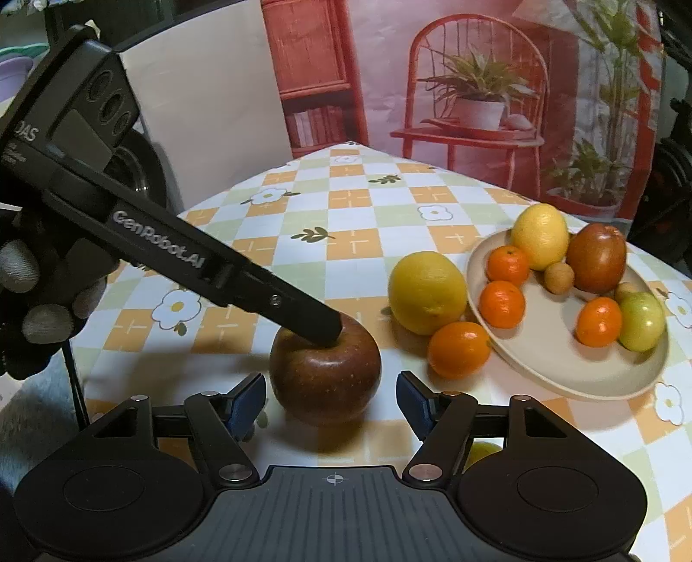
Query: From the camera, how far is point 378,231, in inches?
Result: 13.4 in
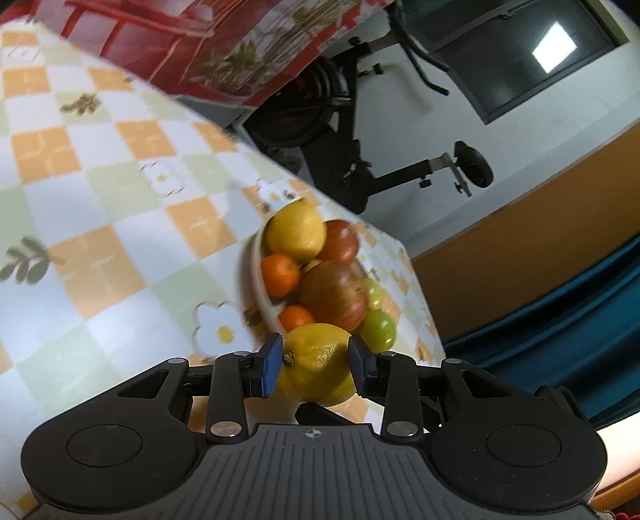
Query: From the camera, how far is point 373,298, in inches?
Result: 13.4 in
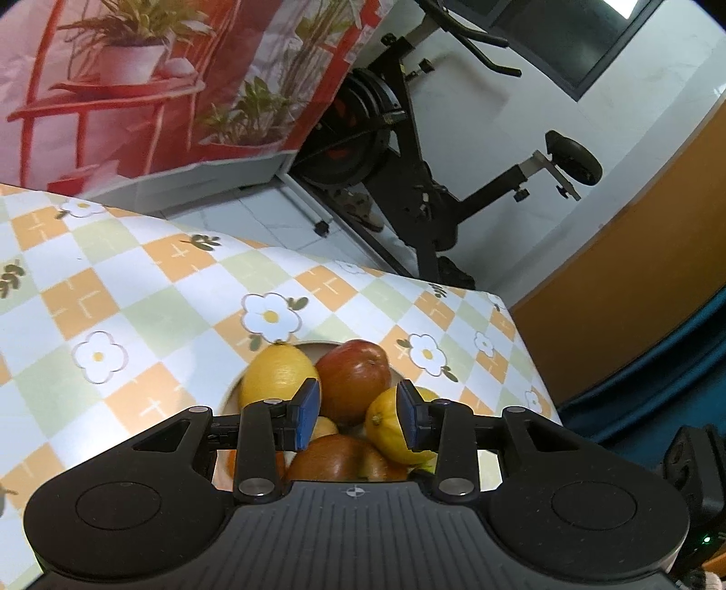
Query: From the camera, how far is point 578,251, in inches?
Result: 26.7 in
